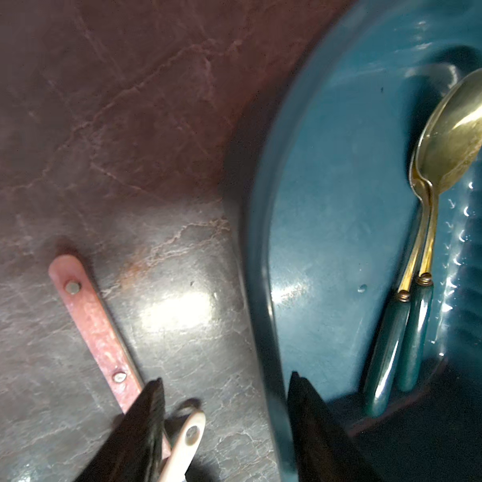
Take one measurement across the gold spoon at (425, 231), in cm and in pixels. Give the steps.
Physical size ≈ 19.8 cm
Endpoints: (370, 415), (474, 71)
Apparent size = √((474 − 370)² + (415 − 71)²) = 359 px
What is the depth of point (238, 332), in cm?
14.6
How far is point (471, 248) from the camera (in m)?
0.164
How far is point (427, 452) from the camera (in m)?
0.179
